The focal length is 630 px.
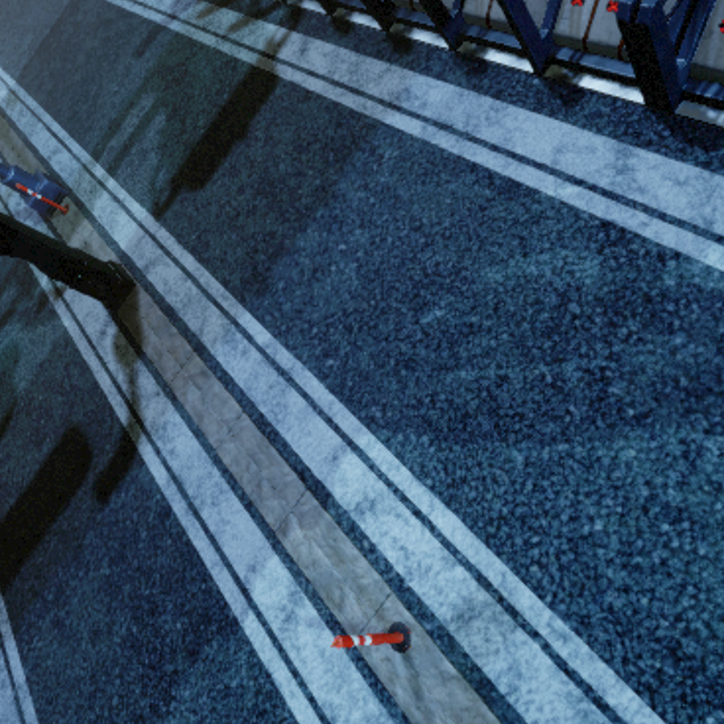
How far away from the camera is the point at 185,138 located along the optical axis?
9.33 metres

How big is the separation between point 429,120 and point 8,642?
8203 mm

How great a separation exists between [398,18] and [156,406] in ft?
18.9

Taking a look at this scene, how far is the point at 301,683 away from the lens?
19.6 ft

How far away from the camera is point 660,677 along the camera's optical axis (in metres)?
4.69

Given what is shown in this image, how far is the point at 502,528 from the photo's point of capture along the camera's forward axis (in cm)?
542

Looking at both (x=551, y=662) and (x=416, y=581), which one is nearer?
(x=551, y=662)

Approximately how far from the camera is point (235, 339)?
7.54 metres

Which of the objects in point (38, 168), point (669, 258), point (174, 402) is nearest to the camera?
point (669, 258)

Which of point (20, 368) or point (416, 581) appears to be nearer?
point (416, 581)

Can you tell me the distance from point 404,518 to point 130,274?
18.4 feet

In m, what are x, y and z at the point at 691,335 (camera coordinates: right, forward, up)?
(2.46, 5.05, 0.25)

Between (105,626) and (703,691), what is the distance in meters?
5.82

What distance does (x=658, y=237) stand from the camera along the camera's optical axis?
5.34 m

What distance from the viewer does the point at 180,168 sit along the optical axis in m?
9.18

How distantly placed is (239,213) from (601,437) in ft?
17.1

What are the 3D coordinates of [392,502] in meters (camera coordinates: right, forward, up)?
(0.24, 5.96, -1.20)

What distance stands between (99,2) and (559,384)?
1340 centimetres

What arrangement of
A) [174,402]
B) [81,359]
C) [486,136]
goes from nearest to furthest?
[486,136]
[174,402]
[81,359]

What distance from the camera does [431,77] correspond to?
7046mm

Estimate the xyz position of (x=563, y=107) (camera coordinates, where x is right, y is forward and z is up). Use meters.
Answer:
(1.97, 6.07, 2.52)

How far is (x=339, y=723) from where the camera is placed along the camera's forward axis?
18.7 feet

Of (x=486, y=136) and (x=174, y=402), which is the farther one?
(x=174, y=402)
